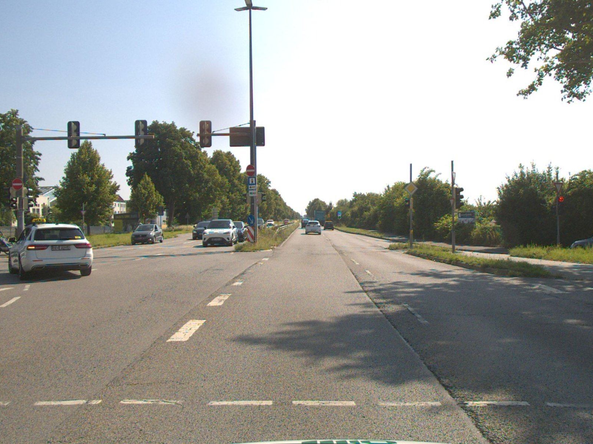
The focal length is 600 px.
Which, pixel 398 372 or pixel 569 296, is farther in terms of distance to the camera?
pixel 569 296

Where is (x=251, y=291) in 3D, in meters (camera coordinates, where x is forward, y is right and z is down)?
(12.50, -0.94, 1.37)

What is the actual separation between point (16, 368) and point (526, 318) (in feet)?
22.6

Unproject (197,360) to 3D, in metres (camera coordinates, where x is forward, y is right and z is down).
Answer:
(6.48, -1.07, 1.42)

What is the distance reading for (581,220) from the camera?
121 ft

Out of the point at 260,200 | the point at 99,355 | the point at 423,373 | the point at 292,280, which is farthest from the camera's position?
the point at 260,200

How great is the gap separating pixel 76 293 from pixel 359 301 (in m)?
6.10

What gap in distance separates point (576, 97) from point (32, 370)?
76.1 ft

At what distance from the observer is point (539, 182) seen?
4150cm

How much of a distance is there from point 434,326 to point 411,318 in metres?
0.75

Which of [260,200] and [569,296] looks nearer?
[569,296]

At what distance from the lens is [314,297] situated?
37.7ft

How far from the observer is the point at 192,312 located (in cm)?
983

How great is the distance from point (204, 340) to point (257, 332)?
871 mm

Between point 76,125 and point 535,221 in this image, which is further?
point 535,221

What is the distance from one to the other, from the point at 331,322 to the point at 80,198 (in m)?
65.4

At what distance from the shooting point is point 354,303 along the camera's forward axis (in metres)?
10.7

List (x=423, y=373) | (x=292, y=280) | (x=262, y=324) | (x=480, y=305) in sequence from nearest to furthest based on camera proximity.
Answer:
(x=423, y=373), (x=262, y=324), (x=480, y=305), (x=292, y=280)

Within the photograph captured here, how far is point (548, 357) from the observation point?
6494mm

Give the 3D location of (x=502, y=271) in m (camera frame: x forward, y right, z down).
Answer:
(16.30, 5.66, 1.29)

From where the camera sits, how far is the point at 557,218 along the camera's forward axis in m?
38.4

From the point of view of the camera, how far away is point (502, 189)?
1677 inches

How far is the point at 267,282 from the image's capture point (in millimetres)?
14223
